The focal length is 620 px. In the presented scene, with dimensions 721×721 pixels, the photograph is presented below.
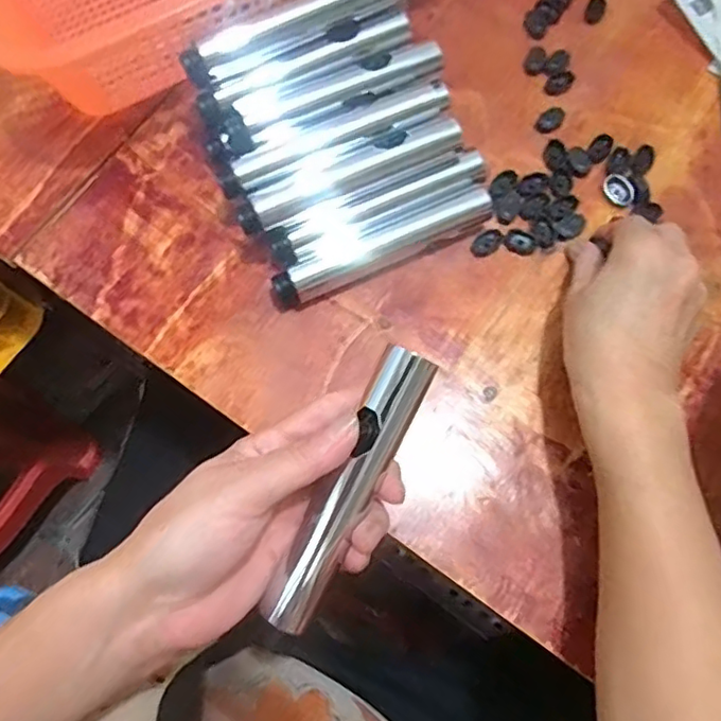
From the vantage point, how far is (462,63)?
1.489ft

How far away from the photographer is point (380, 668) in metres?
0.562

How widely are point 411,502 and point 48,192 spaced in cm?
32.2

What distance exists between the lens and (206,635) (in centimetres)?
26.7

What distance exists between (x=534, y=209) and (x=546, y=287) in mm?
56

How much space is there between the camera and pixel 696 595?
0.890ft

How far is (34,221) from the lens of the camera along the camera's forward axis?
0.419 m

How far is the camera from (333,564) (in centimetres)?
28.7

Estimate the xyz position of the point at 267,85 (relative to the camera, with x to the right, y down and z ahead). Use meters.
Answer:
(-0.060, -0.179, 0.400)

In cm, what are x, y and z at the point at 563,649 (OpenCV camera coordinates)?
(11.5, 16.3, 34.8)

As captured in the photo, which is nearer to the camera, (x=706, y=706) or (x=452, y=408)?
(x=706, y=706)

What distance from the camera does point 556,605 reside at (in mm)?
352

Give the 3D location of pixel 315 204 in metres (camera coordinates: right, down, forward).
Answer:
(-0.029, -0.100, 0.394)

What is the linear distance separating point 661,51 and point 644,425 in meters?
0.313

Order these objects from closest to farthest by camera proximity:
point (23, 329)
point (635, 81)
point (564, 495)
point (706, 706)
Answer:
1. point (706, 706)
2. point (564, 495)
3. point (635, 81)
4. point (23, 329)

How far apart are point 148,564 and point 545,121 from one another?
0.384 m

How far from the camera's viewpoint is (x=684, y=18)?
46.3 cm

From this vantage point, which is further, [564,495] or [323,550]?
[564,495]

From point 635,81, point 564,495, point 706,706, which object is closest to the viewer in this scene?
point 706,706

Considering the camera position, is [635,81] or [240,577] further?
[635,81]

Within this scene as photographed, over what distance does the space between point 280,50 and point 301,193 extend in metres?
0.096

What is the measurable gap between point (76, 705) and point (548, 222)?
0.379 meters

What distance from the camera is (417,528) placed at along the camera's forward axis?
1.203 ft
